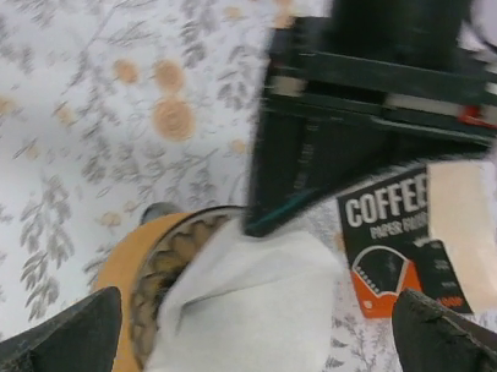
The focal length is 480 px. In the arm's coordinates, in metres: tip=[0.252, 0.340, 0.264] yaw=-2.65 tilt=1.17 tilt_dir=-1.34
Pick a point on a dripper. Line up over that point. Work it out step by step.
Dripper: pixel (136, 304)
Going straight down, the gripper lands at: (147, 317)
Gap right in the picture: about -0.004 m
Gap up in the picture: about 0.007 m
Picture right, in the arm's axes = (cos(yaw), sin(yaw)) = (cos(-2.65), sin(-2.65)) = (-0.882, -0.472)
Picture up, in the arm's axes = (-sin(yaw), cos(yaw)) = (0.472, -0.882)
Move = gap right * picture right + gap up * picture up = -0.004 * (-0.882, -0.472) + 0.007 * (0.472, -0.882) = (0.007, -0.004) m
Target = tip + move = (0.252, 0.340) + (0.007, -0.004) = (0.259, 0.336) m
Length of the move = sqrt(0.007^2 + (-0.004)^2) = 0.008 m
Already lined up (within 0.02 m)? 0.008 < 0.02, so yes
